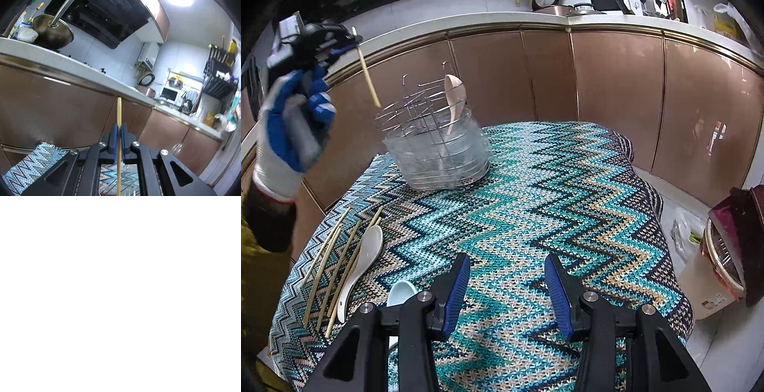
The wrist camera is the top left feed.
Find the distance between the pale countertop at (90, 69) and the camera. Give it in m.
0.310 m
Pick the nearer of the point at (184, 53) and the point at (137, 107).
the point at (137, 107)
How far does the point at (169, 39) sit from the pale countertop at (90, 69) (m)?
1.976 m
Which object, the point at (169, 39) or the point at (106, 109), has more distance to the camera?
the point at (169, 39)
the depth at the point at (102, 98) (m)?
0.412 m
